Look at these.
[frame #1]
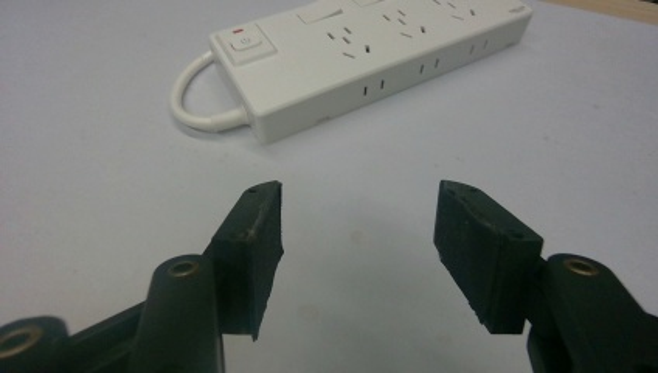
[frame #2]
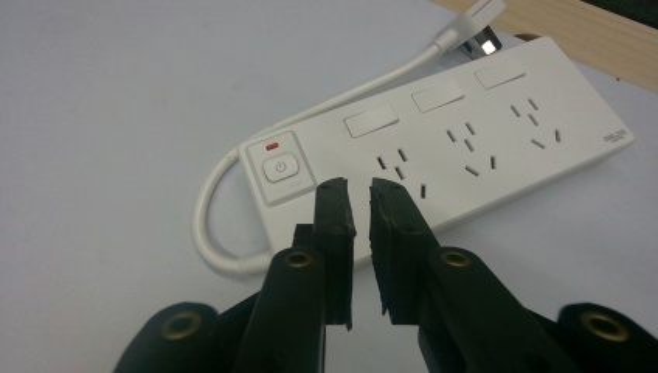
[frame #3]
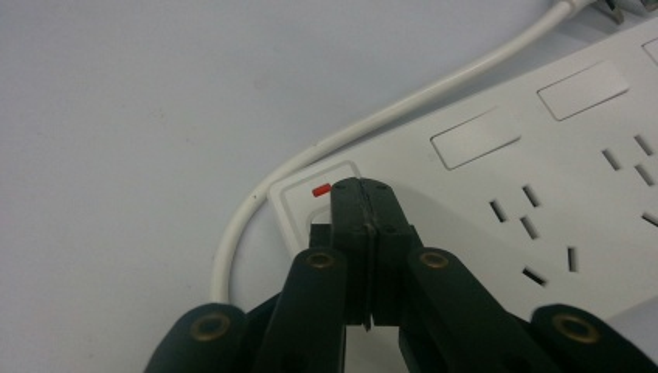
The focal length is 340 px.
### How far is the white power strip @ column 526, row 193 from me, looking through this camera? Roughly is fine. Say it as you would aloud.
Five inches

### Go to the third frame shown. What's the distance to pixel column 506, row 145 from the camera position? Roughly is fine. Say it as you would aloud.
Five inches

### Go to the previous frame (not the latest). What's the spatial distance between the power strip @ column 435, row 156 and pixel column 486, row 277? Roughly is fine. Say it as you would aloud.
Five inches

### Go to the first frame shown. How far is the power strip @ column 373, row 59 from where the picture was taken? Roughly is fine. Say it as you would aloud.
Eight inches

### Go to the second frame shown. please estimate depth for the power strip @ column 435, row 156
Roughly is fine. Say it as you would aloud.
Seven inches

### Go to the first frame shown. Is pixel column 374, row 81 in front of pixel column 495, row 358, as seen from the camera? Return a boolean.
False

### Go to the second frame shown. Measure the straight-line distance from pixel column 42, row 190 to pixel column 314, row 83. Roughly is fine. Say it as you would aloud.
Seven inches

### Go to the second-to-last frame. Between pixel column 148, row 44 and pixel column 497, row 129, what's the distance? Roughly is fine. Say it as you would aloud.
Ten inches

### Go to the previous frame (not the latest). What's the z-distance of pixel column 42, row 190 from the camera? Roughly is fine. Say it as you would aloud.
Eight inches

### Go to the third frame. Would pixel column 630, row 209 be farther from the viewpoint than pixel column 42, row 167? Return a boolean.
False

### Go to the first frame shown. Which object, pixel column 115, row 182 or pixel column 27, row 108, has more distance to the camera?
Pixel column 27, row 108

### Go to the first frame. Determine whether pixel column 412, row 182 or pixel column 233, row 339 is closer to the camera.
Pixel column 233, row 339

